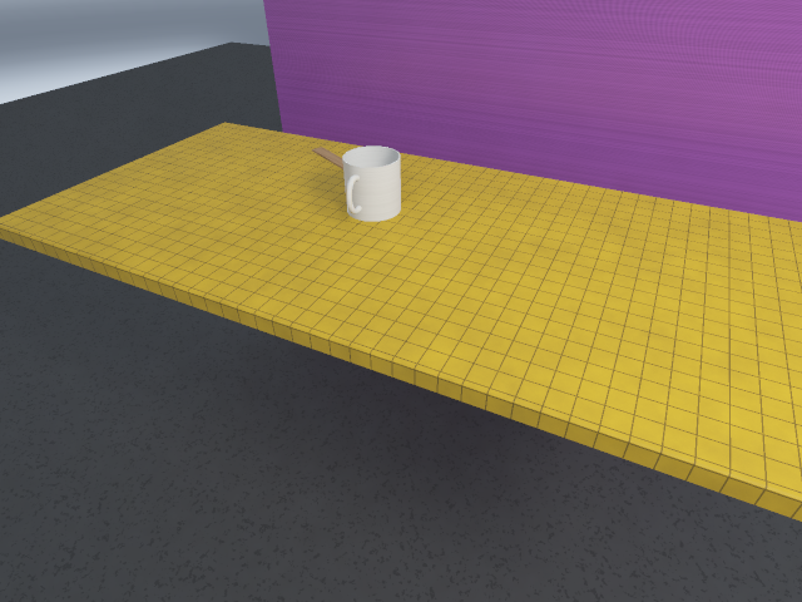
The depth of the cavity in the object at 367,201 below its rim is 3.6 inches.
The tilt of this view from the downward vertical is 53°.
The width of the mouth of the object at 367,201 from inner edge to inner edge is 3.6 inches.
